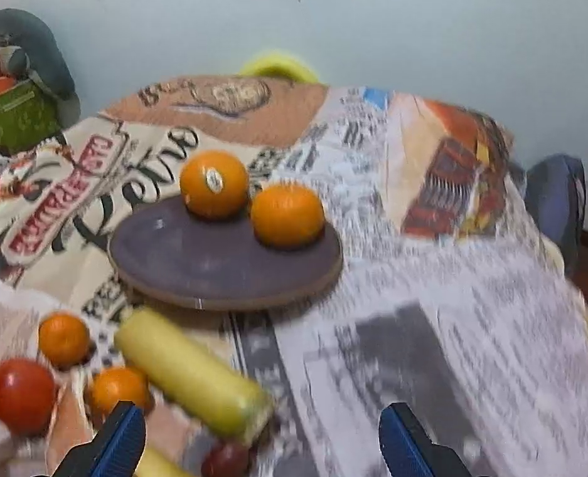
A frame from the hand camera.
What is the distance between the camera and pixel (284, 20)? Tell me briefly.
Pixel (284, 20) sits about 120.5 cm away.
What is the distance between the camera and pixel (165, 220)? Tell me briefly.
Pixel (165, 220) sits about 35.4 cm away.
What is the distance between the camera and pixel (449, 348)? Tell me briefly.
Pixel (449, 348) sits about 25.3 cm away.
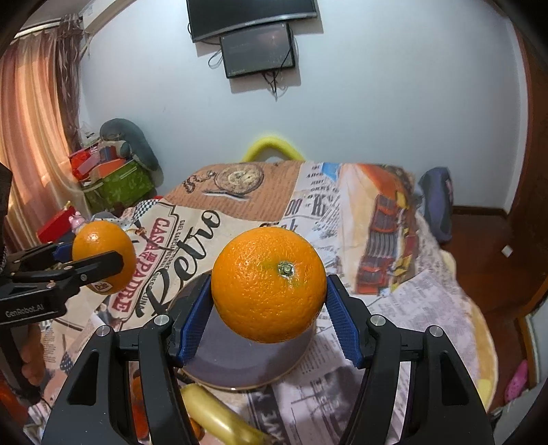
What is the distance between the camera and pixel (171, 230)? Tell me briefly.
Pixel (171, 230) sits about 45.2 cm away.
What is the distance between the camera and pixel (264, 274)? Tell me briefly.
Pixel (264, 274) sits about 9.4 cm away.
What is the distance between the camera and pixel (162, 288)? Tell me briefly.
Pixel (162, 288) sits about 31.6 cm away.
